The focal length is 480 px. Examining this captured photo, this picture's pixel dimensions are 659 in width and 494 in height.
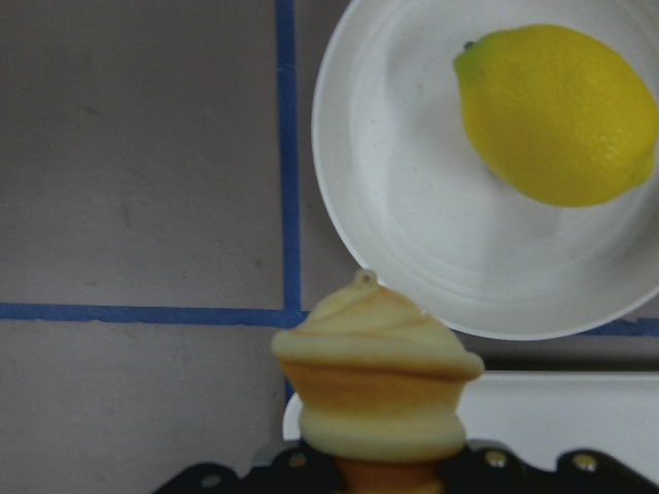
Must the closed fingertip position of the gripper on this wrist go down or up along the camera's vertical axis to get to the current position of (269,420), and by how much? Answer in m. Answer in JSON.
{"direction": "down", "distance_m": 0.043}

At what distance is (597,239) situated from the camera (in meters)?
0.247

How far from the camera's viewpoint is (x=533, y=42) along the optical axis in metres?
0.189

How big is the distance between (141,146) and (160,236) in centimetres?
5.0

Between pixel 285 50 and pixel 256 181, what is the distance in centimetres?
7.0

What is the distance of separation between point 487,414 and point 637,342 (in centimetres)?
8.9

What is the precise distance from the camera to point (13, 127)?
266mm

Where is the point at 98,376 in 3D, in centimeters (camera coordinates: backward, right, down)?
(-28.2, -13.8, 7.6)

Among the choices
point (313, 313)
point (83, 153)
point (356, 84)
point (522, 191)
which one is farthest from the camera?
point (83, 153)

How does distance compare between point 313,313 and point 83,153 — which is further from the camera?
point 83,153

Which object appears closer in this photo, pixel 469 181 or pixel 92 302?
pixel 469 181

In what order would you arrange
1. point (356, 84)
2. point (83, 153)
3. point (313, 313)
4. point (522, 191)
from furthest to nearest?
point (83, 153), point (356, 84), point (522, 191), point (313, 313)

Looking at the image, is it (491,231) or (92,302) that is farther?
(92,302)

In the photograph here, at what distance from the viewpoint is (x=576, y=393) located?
262mm

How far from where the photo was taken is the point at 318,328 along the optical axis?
0.123 metres

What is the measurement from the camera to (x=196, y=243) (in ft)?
0.878

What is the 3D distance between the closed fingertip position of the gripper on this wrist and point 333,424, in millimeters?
57

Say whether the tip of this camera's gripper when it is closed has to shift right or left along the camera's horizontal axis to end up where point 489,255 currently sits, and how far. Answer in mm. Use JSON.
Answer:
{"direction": "right", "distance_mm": 72}

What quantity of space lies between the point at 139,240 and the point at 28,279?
0.237 ft

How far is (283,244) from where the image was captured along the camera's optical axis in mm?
265

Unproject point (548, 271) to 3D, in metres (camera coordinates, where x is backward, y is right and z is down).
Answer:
(-0.251, 0.113, 0.013)

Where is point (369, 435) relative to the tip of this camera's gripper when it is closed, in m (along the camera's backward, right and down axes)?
(0.056, -0.004, -0.016)

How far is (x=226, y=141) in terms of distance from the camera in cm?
25.9

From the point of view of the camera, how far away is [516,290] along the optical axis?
0.251 m

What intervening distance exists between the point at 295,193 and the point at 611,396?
0.205m

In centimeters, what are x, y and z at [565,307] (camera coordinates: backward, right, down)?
(-24.0, 11.7, 3.0)

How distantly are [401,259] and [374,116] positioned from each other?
75mm
